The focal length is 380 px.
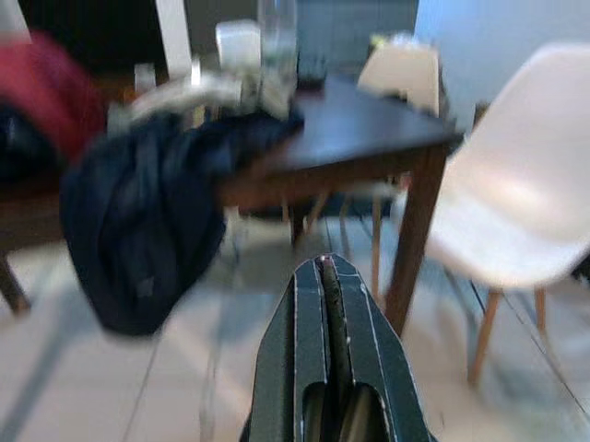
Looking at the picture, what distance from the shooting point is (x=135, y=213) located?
43.2 centimetres

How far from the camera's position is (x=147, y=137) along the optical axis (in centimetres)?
46.7

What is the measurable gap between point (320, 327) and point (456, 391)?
3.483 feet

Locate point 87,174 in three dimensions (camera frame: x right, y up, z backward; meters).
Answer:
(-0.248, 0.054, -0.441)

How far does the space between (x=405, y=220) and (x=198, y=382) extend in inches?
26.69

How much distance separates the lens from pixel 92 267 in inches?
18.36

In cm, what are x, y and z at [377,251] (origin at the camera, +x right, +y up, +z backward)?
(24.5, -9.8, -116.5)

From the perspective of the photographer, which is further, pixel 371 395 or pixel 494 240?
pixel 494 240

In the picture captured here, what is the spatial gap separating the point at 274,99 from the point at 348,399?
0.552 metres

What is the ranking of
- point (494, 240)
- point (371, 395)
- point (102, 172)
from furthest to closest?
1. point (494, 240)
2. point (102, 172)
3. point (371, 395)

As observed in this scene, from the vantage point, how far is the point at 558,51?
91.0cm

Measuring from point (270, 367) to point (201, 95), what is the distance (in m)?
0.526

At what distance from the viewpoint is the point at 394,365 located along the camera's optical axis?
0.228 ft

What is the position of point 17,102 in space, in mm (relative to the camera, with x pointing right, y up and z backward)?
(-319, 134, -427)

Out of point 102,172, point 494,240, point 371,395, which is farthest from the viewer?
point 494,240

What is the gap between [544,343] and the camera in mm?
1083

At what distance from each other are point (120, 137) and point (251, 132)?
172 mm

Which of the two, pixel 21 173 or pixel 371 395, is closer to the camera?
pixel 371 395

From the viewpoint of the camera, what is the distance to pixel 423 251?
77.0 centimetres

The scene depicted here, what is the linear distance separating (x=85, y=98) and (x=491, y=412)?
107.2 cm

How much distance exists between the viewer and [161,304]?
1.708ft

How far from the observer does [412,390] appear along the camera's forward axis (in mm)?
67
